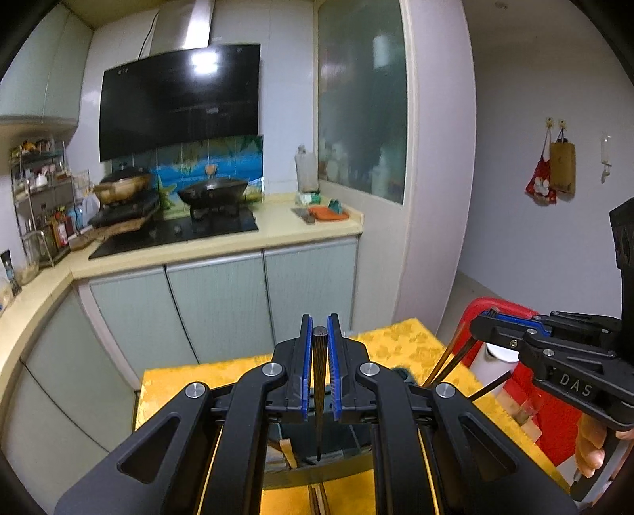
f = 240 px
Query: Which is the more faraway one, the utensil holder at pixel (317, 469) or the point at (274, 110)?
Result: The point at (274, 110).
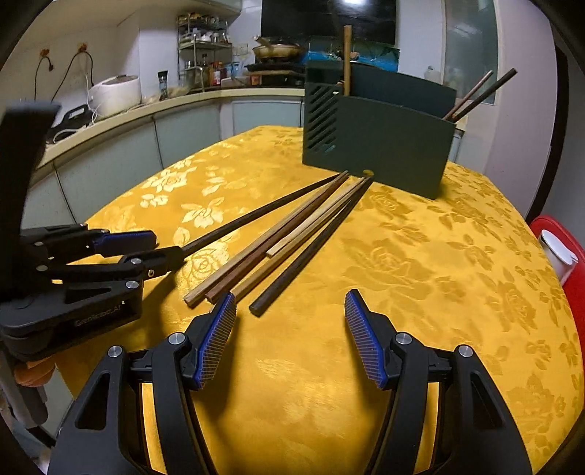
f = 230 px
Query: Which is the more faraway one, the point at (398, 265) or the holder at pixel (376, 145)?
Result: The holder at pixel (376, 145).
